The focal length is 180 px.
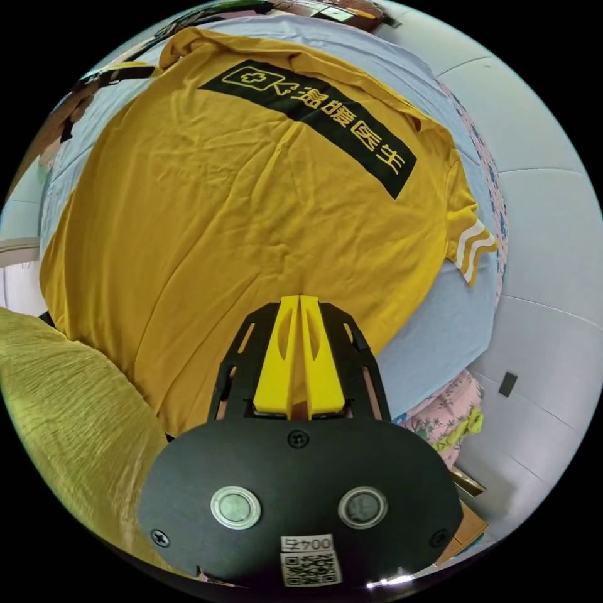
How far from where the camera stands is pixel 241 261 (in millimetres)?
165

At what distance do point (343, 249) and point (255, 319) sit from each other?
136mm

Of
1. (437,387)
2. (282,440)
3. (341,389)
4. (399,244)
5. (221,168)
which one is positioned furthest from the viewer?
(437,387)

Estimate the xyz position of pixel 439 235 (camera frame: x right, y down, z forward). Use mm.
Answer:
(219, -116, 217)

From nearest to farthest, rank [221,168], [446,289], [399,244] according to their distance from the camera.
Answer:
1. [221,168]
2. [399,244]
3. [446,289]

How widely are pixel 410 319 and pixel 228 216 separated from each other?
284mm

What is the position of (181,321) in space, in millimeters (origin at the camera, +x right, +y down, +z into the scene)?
(-129, 14, 160)

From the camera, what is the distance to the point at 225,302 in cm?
16.9

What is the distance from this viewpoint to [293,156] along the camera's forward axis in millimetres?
151

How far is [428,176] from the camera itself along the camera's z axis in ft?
0.64

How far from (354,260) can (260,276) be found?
0.350ft

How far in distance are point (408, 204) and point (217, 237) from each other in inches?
9.91

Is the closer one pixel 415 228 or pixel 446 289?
pixel 415 228

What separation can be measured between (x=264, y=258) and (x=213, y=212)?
71 mm

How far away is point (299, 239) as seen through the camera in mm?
175

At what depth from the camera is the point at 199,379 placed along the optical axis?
17.7 cm

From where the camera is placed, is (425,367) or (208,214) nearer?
(208,214)

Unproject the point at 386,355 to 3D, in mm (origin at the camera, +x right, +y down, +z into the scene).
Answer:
(131, 75, 251)

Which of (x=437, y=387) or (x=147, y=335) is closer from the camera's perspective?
(x=147, y=335)

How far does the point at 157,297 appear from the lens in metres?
0.15

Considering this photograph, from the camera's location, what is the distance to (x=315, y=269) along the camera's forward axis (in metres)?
0.18

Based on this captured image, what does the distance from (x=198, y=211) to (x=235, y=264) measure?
6.9 cm

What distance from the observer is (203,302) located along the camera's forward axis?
0.16 metres
